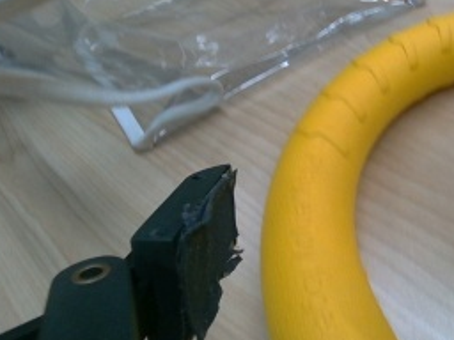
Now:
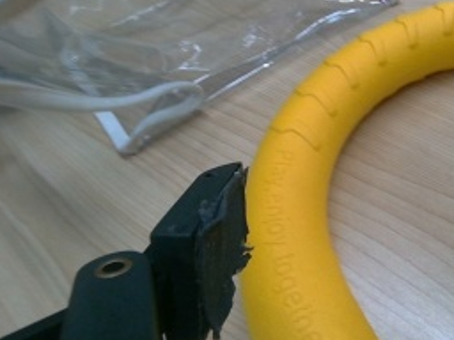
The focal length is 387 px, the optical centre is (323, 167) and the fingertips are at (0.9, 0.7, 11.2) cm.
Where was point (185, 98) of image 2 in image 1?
[203, 94]
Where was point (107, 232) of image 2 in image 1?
[119, 231]
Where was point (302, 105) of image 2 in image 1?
[330, 108]
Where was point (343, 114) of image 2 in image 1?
[371, 119]
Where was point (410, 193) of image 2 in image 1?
[439, 205]
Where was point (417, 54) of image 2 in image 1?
[449, 58]
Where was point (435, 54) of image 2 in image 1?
out of view
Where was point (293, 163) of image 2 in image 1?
[321, 169]
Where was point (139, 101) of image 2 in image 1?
[156, 97]
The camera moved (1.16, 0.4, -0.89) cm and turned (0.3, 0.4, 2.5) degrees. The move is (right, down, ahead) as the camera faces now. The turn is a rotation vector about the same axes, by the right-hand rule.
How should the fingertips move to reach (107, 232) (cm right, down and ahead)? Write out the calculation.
In image 1: (119, 231)
Lens distortion: small, but the shift is too small to rely on once the turn is undone
Estimated depth ≈ 21.7 cm
Right of the camera ≈ -12.3 cm
Down from the camera ≈ 3.7 cm
From the fingertips = (right, down, depth) - fingertips = (-12.3, 3.7, 21.7) - (0.9, 0.7, 11.2) = (-13.2, 3.0, 10.5) cm
Between the fingers? no
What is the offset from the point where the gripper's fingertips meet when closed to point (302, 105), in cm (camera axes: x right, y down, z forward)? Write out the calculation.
In image 1: (330, 108)
Lens distortion: small
Without the rotation = (330, 108) rotated by (-0.3, -0.4, -2.5) degrees = (325, 110)
Parallax in x = 325 - 302 = 23 px
Pixels from centre = 325 - 323 = 2 px
Depth = (focal length × move right - pixels from centre × move ahead) / parallax = (387 × 1.16 - 2 × (-0.89)) / 23 = (448.92 - (-1.78)) / 23 = 450.7 / 23 = 19.6 cm
Right of the camera = (x - centre x) × depth / focal length = (302 - 323) × 19.6 / 387 = -1.1 cm
Down from the camera = (y - centre y) × depth / focal length = (105 - 167) × 19.6 / 387 = -3.1 cm
From the fingertips = (right, down, depth) - fingertips = (-1.1, -3.1, 19.6) - (0.9, 0.7, 11.2) = (-2.0, -3.8, 8.4) cm
Between the fingers? no
